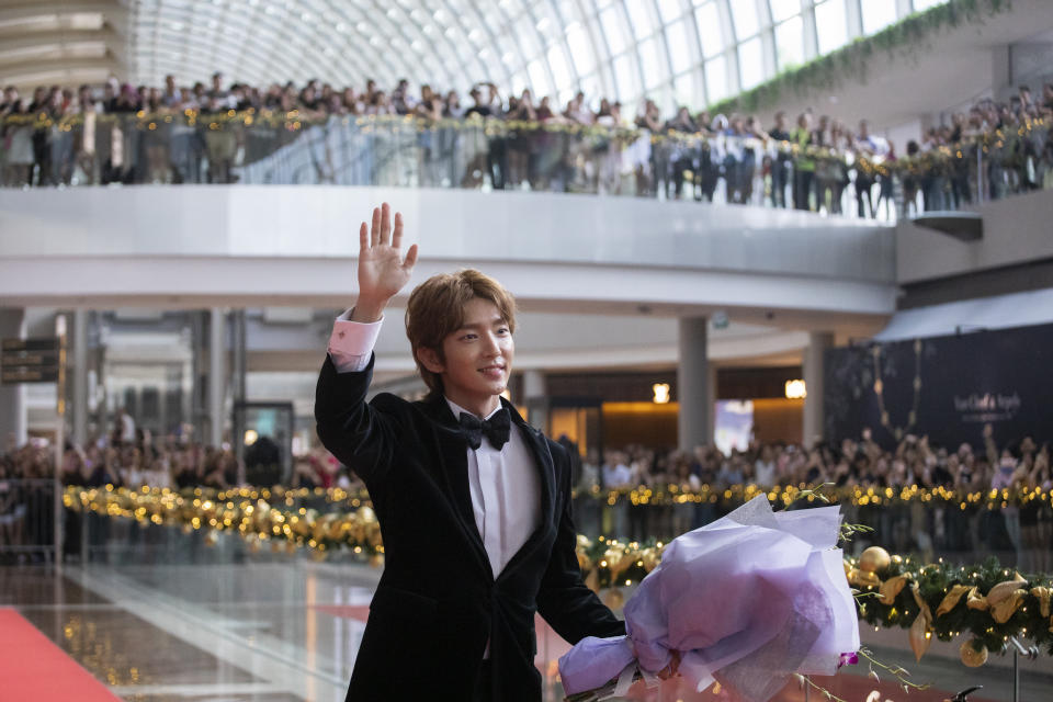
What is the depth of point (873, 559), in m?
4.41
